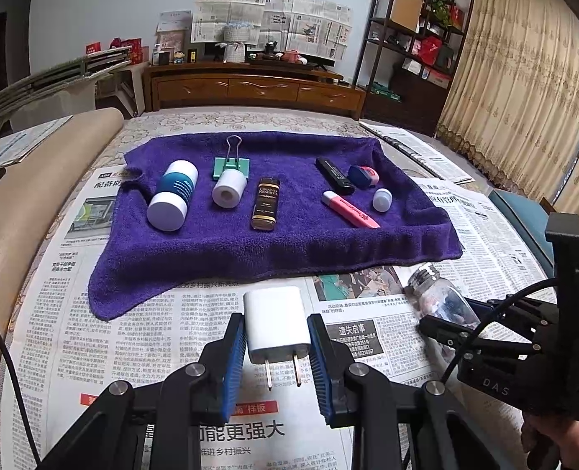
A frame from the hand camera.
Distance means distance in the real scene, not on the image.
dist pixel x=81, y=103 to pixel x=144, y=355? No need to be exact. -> The vector from pixel x=81, y=103 to pixel x=144, y=355 has a length of 1485 millimeters.
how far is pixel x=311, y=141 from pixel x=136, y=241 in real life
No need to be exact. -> Between pixel x=136, y=241 and pixel x=311, y=141, the distance is 278 millimeters.
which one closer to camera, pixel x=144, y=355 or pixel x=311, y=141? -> Between pixel x=144, y=355 and pixel x=311, y=141, the one that comes first in depth is pixel x=144, y=355.
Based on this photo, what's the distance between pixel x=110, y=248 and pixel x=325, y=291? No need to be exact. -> The straight-line distance between pixel x=110, y=248 and pixel x=325, y=291 is 172 millimeters.
